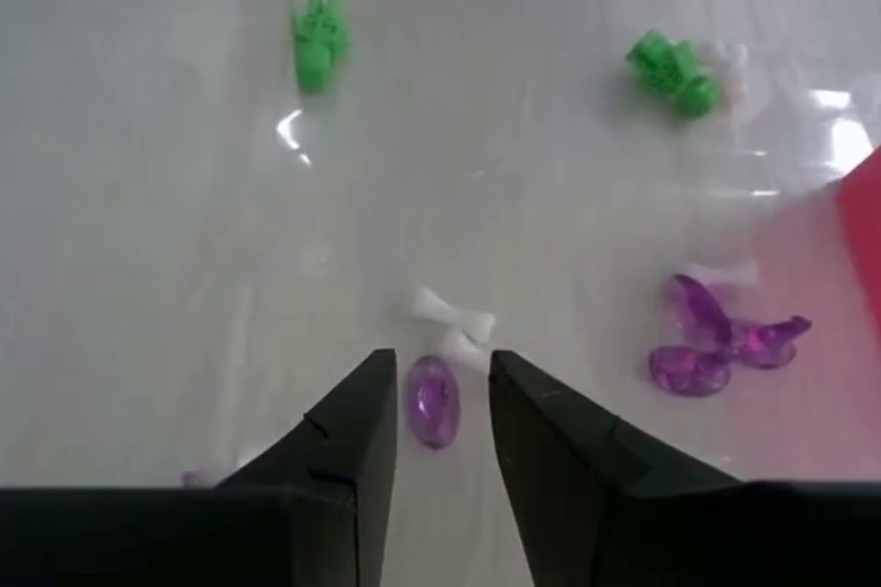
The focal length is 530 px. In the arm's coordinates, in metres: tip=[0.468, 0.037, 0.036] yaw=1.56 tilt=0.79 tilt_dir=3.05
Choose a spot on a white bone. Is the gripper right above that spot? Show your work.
White bone: at (428, 308)
Going straight down, the gripper lands at: (435, 413)
Offset right in the picture ≈ -0.001 m
Offset up in the picture ≈ 0.029 m
Picture right, in the arm's axes = (cos(yaw), sin(yaw)) = (cos(1.56), sin(1.56)) = (0.011, 1.000)
Picture up, in the arm's axes = (-sin(yaw), cos(yaw)) = (-1.000, 0.011)
Move = offset right × picture right + offset up × picture up = -0.001 × (0.011, 1.000) + 0.029 × (-1.000, 0.011) = (-0.029, -0.001) m
Goal = tip + move = (0.468, 0.037) + (-0.029, -0.001) = (0.439, 0.036) m
Length of the move = √((-0.029)² + (-0.001)²) = 0.029 m
Lined up (within 0.02 m)? 0.029 ≥ 0.02, so no
